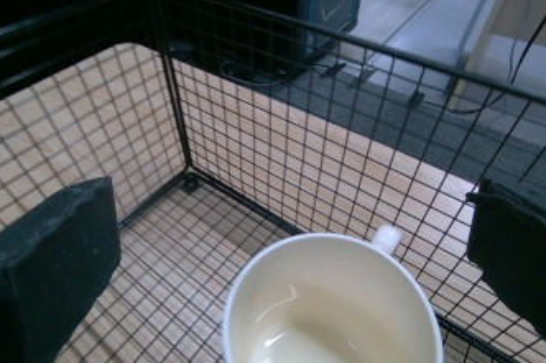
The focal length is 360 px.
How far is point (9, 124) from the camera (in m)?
0.384
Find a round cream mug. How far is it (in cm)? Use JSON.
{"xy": [334, 306], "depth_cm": 20.1}
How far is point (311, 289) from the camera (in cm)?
19.5
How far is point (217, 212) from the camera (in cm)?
29.2
